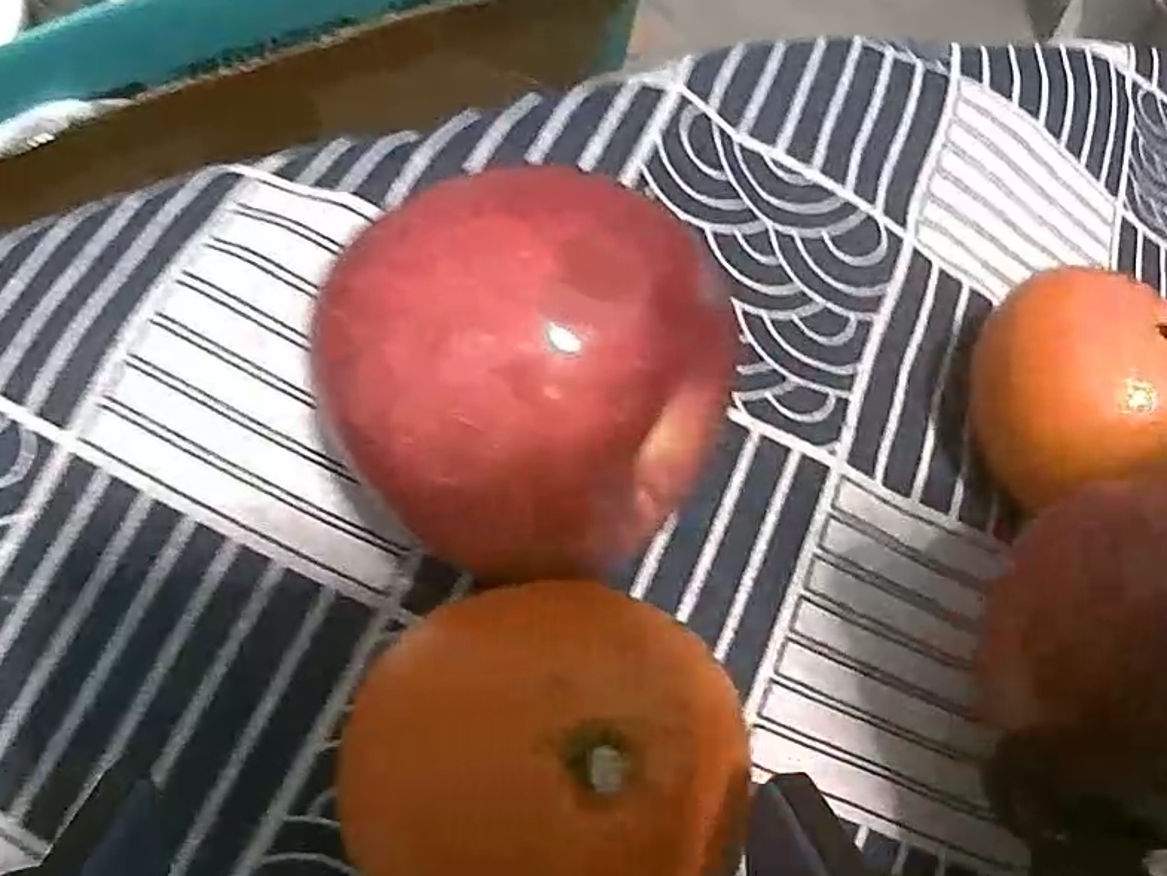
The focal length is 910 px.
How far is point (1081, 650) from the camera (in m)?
0.123
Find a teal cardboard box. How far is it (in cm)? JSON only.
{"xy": [238, 12], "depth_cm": 29.6}
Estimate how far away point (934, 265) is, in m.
0.210
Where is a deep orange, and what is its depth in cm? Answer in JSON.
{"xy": [543, 778], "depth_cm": 11.6}
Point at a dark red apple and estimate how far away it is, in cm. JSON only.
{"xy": [1145, 667], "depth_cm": 11.3}
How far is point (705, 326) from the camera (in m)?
0.140
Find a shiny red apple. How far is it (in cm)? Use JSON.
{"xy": [521, 369], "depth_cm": 12.6}
